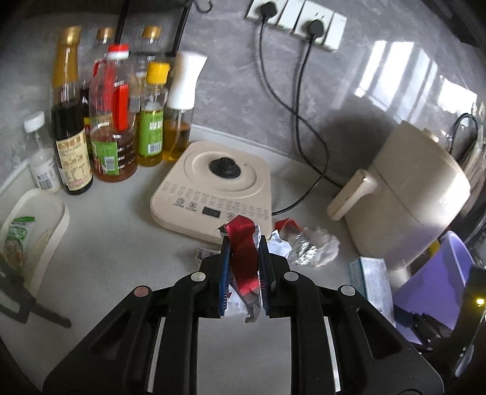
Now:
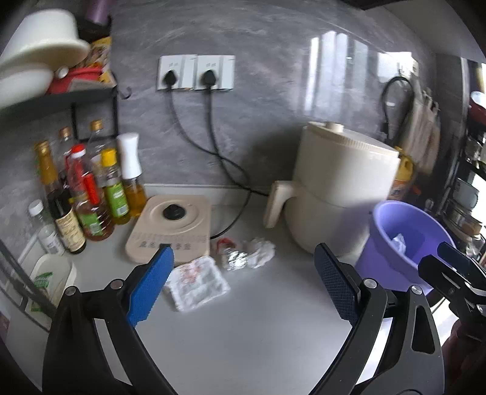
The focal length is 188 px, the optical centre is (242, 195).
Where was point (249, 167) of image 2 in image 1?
[322, 143]
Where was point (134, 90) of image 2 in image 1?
[215, 9]
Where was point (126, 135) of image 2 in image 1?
[191, 53]
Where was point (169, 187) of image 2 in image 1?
[221, 136]
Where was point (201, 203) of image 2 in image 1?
[260, 167]
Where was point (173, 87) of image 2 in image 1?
[268, 21]
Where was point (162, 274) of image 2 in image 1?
on the gripper
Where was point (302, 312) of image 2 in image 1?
hidden
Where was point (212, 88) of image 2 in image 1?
[315, 40]
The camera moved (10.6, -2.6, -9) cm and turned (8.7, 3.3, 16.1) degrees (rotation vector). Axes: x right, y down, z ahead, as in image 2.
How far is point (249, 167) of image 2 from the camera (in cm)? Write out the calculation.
In image 1: (322, 143)
Lens distortion: too large to triangulate
Estimated depth ≈ 49.1 cm
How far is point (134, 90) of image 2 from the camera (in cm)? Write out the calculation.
In image 1: (215, 9)
Lens distortion: too large to triangulate
Estimated depth ≈ 34.6 cm
